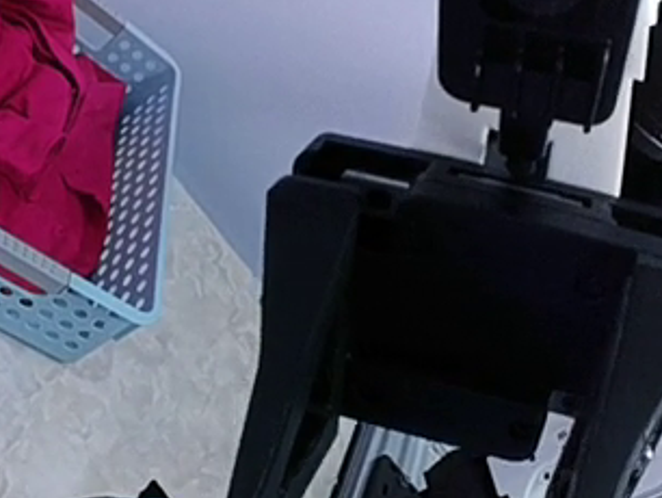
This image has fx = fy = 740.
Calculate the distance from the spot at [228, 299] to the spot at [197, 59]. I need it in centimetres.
24.2 centimetres.
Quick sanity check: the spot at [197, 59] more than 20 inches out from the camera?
Yes.
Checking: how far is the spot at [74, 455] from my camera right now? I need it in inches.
17.2 inches.
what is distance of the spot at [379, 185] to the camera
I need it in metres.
0.168 metres.
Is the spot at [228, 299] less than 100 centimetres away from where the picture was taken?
Yes.
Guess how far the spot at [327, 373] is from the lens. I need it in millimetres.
159 millimetres.
